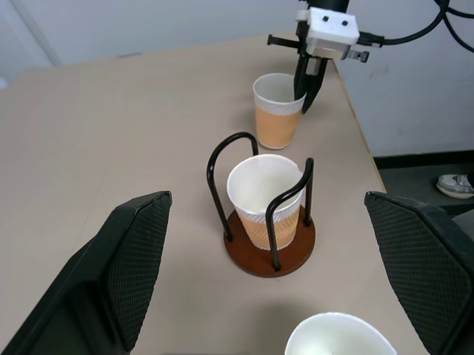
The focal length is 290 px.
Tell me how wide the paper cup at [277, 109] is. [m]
0.059 meters

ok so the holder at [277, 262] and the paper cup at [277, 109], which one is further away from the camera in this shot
the paper cup

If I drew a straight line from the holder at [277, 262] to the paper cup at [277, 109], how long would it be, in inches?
7.2 inches

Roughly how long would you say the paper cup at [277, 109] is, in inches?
4.0 inches

